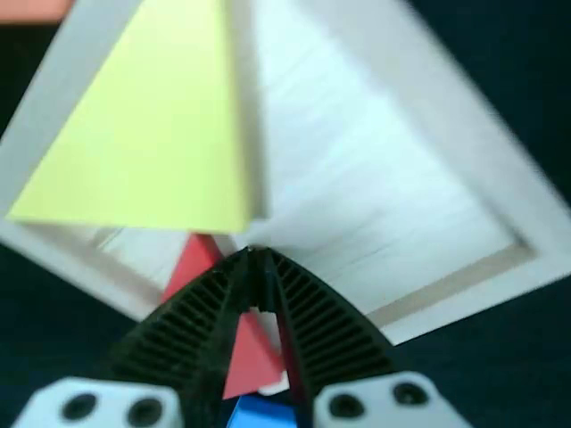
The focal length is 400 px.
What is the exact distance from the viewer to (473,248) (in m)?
0.111

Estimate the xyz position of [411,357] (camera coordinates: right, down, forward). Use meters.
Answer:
(0.048, 0.054, 0.148)

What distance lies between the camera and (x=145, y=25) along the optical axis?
0.084 metres

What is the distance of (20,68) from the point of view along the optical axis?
0.309 ft

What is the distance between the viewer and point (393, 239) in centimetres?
11.3

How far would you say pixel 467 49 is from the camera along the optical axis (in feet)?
0.268

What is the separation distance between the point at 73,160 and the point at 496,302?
126mm

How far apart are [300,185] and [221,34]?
0.040m

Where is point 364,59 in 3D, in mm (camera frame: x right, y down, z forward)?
(17, -31, 83)

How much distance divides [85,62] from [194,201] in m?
0.041

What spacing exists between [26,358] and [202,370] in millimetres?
135

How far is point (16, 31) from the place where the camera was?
0.089m

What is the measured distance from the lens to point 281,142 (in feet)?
0.317

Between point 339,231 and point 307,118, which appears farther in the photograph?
point 339,231

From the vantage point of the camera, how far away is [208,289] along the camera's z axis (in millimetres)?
108

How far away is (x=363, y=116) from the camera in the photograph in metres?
0.091

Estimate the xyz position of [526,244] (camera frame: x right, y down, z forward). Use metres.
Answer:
(0.065, 0.010, 0.108)

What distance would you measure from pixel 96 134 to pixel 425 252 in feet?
0.304

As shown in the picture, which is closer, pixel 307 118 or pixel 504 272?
pixel 307 118

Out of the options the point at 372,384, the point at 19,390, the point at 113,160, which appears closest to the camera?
the point at 372,384

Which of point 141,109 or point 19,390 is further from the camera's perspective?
point 19,390

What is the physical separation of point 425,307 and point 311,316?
1.84 inches

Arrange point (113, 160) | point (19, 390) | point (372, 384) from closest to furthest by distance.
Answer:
point (372, 384) < point (113, 160) < point (19, 390)
